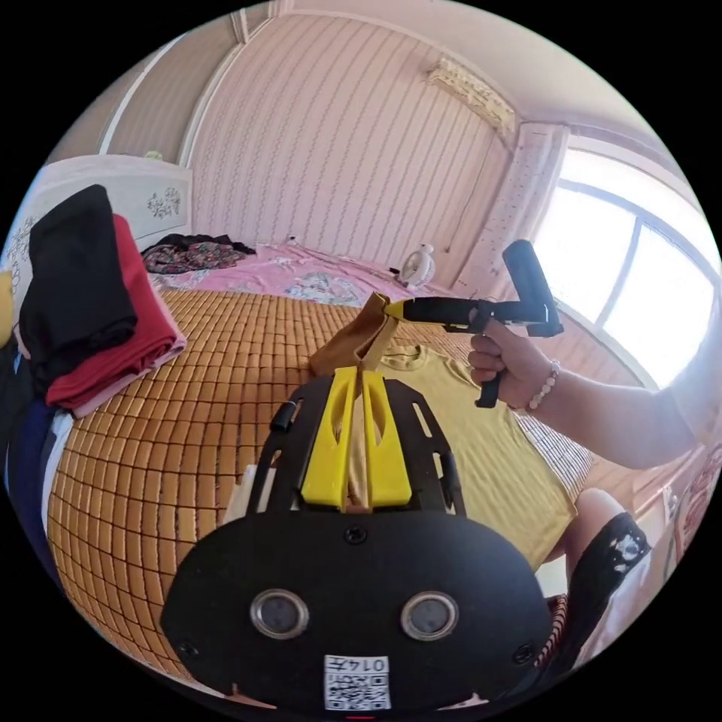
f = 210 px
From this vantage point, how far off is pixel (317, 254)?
4.3 feet.
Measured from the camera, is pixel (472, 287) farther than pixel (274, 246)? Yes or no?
Yes.
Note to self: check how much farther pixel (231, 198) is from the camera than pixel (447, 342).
1.1 feet.
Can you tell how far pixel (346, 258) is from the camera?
4.8 feet.
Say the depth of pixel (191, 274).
1.9 feet.
